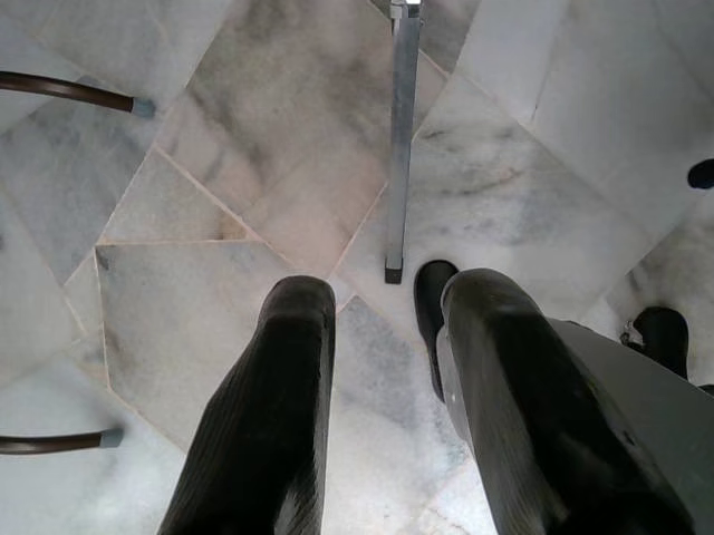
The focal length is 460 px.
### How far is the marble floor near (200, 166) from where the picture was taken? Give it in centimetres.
approx. 63.3 cm

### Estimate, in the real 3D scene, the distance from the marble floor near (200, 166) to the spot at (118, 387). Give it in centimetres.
approx. 34.6 cm

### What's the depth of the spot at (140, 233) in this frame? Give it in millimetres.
approx. 643 mm

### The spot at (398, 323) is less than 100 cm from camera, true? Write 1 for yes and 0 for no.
1

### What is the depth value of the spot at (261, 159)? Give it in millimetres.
approx. 627 mm

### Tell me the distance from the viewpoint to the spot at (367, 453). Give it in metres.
approx. 0.627 m

